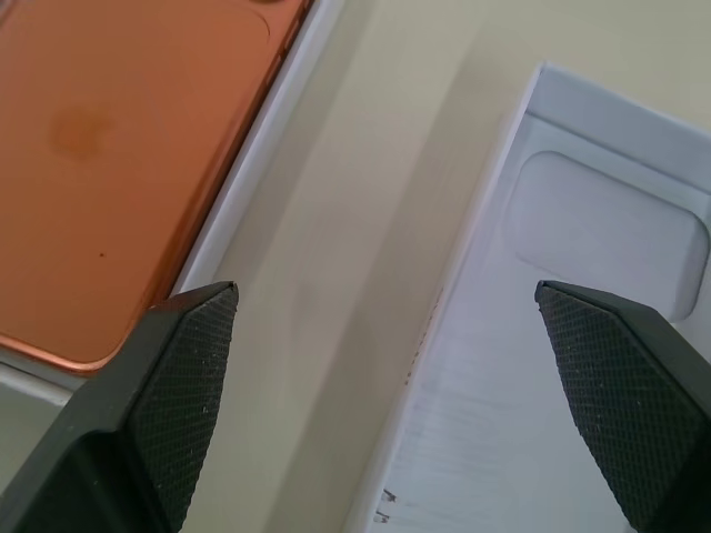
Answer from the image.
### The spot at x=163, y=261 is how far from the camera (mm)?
117

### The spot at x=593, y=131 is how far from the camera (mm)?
157

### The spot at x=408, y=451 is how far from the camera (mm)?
132

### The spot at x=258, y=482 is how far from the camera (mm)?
126

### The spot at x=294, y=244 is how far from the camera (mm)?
141

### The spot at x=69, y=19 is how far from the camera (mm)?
128

